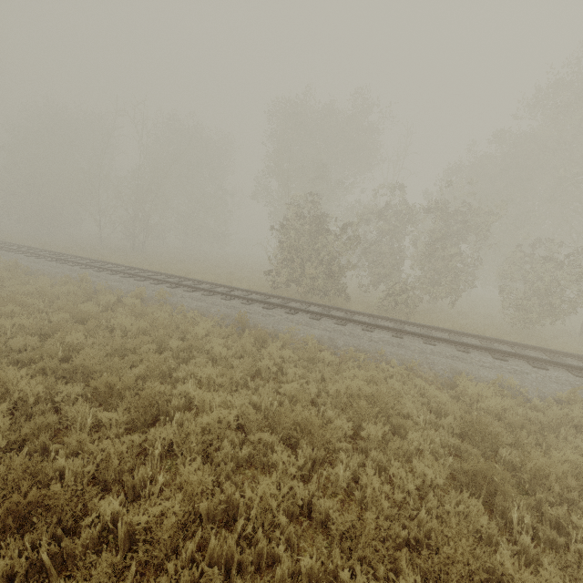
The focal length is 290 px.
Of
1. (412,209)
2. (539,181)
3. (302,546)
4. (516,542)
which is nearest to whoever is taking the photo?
(302,546)

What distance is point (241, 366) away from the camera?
23.0ft

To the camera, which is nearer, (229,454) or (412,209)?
(229,454)

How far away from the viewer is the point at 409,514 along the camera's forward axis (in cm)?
378

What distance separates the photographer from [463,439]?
19.1 ft

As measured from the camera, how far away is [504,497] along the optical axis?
407 centimetres

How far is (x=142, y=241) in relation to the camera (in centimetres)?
3009

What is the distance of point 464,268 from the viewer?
53.0 feet

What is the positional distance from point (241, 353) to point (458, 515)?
5604mm

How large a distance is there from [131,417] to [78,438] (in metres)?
0.68

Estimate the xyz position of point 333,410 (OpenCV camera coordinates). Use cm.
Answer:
(87, 243, 596)

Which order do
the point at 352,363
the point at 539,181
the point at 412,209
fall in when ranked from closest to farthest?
the point at 352,363 → the point at 412,209 → the point at 539,181

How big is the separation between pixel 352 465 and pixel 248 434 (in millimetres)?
1862

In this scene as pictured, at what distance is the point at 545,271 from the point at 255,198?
2409 centimetres

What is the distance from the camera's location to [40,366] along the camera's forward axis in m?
5.64

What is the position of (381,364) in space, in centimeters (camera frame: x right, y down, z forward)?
(247, 202, 802)

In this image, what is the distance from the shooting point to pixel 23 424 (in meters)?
4.04

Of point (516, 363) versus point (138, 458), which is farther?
point (516, 363)

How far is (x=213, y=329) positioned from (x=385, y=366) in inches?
205

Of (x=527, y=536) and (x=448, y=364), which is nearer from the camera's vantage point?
(x=527, y=536)

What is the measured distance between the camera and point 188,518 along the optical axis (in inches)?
138
